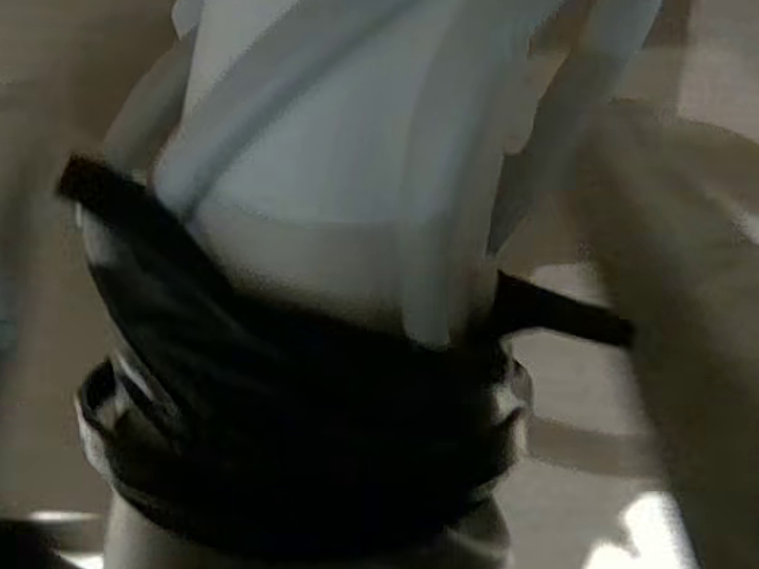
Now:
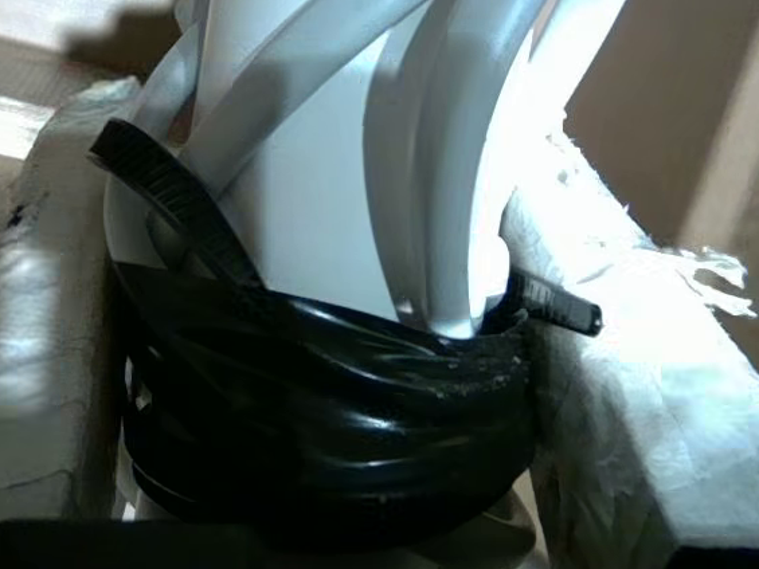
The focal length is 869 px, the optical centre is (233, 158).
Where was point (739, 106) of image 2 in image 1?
out of view
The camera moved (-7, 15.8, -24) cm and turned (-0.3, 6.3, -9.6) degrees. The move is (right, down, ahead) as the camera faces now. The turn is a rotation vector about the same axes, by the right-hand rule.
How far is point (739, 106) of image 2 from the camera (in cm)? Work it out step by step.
Match in image 1: out of view, so can't triangulate
Depth by eye ≈ 30.1 cm
